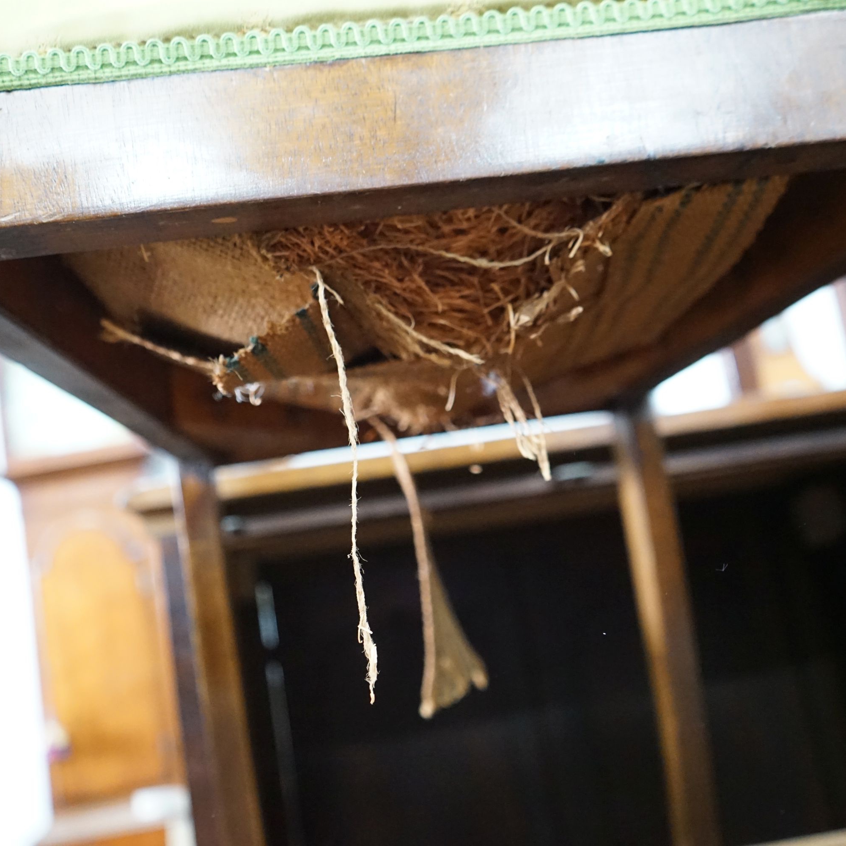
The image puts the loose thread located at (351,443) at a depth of 52.2 cm.
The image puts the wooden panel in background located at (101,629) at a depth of 164.4 cm.
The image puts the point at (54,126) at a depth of 45.5 cm.
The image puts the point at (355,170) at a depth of 45.9 cm.
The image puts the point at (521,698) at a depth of 116.0 cm.
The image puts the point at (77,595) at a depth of 166.0 cm.
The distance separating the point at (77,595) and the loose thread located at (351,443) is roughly 121.5 cm.
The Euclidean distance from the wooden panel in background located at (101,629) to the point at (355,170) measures 128.2 cm.
